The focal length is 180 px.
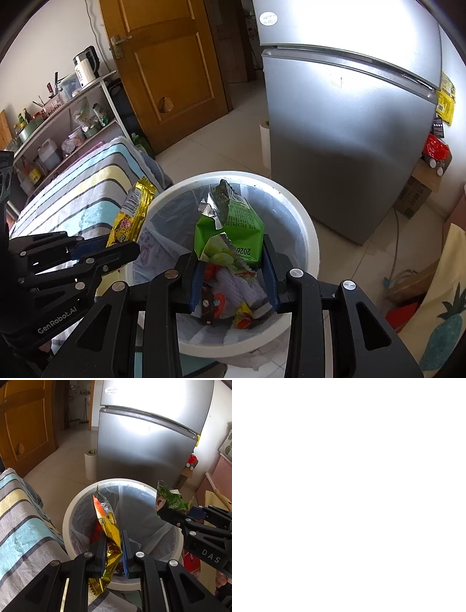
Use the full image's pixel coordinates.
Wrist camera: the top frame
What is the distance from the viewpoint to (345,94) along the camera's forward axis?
294mm

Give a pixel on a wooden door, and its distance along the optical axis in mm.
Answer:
(166, 58), 904 mm

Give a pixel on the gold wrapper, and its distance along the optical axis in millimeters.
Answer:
[132,212], 138 millimeters

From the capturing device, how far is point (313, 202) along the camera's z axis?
619 millimetres

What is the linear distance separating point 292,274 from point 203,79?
149.2cm

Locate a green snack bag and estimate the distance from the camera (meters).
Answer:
(233, 229), 0.097 meters

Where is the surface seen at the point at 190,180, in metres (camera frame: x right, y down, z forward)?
(-0.064, -0.022, 0.267)

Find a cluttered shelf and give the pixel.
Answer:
(56, 115)

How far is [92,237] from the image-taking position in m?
0.173

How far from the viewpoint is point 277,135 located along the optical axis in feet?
1.869

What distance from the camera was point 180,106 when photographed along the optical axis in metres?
1.199

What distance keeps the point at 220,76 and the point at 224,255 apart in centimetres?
157.2

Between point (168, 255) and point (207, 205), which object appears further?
point (168, 255)

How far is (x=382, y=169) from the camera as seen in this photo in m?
0.325

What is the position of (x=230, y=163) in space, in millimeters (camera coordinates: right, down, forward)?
(-15, -185, 1037)

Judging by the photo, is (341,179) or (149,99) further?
(149,99)

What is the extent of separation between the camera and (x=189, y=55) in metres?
0.998

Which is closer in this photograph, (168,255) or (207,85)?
(168,255)

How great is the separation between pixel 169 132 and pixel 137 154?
0.921 meters

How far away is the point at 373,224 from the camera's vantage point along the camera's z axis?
44.3 cm

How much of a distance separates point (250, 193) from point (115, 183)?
227 millimetres
